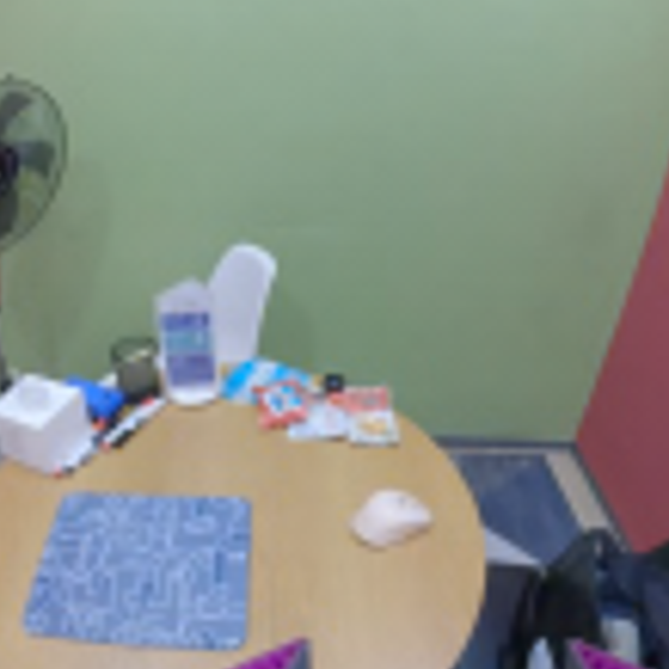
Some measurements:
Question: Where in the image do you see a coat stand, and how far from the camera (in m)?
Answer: I don't see a coat stand.

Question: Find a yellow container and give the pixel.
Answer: There isn't a yellow container in this view.

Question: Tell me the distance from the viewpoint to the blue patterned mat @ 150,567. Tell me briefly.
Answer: 0.61 metres, roughly.

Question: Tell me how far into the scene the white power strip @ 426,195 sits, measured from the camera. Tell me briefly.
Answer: This photo doesn't show any white power strip.

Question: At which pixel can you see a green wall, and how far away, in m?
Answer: 395,76, 1.42 metres

